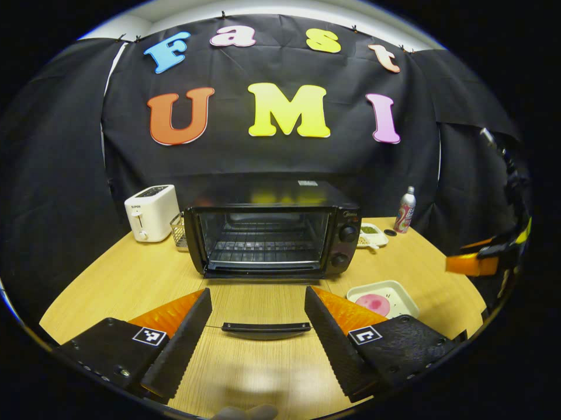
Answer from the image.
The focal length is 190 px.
Operator: Tell me the depth offset from the point at column 174, row 309 to the white tray at column 382, row 298. Use mm.
Robot: 213 mm.
Operator: Tell me the depth offset from the point at column 314, row 318 to the black electric oven at column 272, row 230. Use mm.
Robot: 394 mm.
Operator: Tell me the depth offset from the point at column 164, row 323 to the point at column 253, row 261. Use mm.
Robot: 312 mm.
Operator: Tell me the depth offset from the point at column 356, row 216 to the white toaster at column 152, row 213. Use mm.
Robot: 115 mm.
